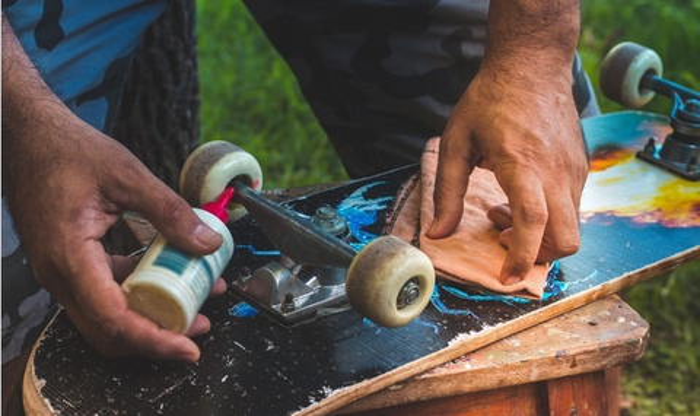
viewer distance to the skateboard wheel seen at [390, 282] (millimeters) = 884
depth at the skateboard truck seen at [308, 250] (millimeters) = 968
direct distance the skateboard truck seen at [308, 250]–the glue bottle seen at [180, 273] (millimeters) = 104
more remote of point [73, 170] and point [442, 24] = point [442, 24]
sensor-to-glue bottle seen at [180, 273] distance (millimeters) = 901
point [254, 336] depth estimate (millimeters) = 975
